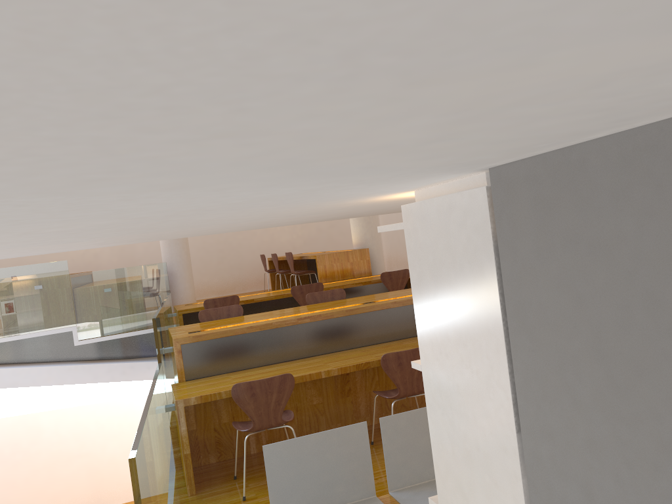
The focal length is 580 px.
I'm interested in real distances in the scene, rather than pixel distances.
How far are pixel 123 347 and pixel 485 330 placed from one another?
680 centimetres

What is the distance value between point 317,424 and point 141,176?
13.3 ft

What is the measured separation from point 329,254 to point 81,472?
6.22 m

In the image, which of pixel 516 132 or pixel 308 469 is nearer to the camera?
pixel 516 132

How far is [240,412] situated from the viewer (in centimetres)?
421

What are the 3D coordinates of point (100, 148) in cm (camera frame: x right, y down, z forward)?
(-17, -7, 42)

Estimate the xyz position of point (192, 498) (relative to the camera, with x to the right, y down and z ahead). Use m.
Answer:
(-0.88, 1.51, 3.58)

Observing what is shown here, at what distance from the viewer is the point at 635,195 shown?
701 mm

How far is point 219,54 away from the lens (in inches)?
10.0

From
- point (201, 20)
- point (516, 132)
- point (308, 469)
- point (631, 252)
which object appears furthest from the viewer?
point (308, 469)

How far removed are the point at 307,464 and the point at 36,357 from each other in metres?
5.50

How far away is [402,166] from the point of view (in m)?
0.78

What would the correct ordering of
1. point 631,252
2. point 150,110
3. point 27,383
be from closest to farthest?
point 150,110 < point 631,252 < point 27,383

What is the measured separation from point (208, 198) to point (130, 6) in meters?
0.69

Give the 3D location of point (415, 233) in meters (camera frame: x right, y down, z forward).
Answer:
(0.17, -0.04, 1.28)

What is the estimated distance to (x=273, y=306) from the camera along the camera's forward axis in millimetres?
7498

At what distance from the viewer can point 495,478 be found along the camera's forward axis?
1.09 metres

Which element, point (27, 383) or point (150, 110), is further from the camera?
point (27, 383)

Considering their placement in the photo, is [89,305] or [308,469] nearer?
[308,469]

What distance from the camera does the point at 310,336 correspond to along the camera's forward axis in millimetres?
4437

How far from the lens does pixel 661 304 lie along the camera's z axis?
27.0 inches

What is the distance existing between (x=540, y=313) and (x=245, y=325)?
3597 mm

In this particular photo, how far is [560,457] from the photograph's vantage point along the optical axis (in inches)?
35.4
